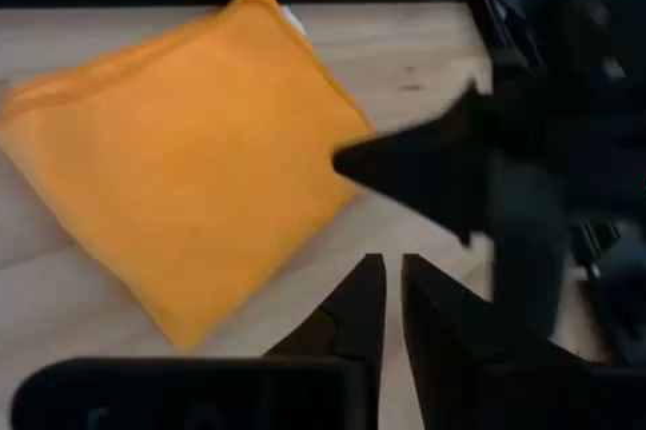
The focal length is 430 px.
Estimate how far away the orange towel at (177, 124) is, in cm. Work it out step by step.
Actual span ≈ 14.5 cm
Endpoints: (120, 52), (284, 259)
Apparent span = √((284 - 120)² + (259 - 52)²) = 264 px
Distance = focal length × actual span / apparent span = 430 × 14.5 / 264 = 23.6 cm
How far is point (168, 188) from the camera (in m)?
0.22
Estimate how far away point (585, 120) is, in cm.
15.9
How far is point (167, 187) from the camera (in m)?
0.22
